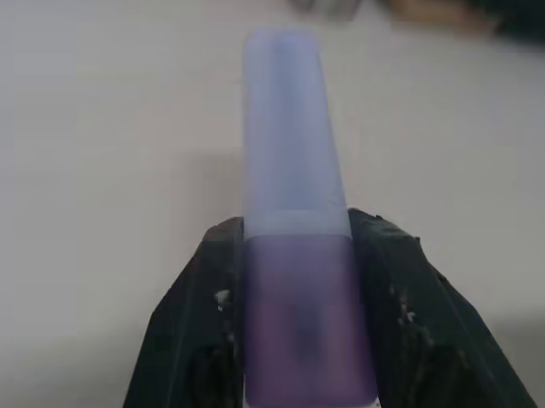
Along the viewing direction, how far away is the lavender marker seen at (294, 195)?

93mm

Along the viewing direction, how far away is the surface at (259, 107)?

109mm

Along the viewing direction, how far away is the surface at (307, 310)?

77mm

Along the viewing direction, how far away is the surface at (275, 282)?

81mm

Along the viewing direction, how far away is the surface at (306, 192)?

94mm

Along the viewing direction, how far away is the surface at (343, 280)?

81mm

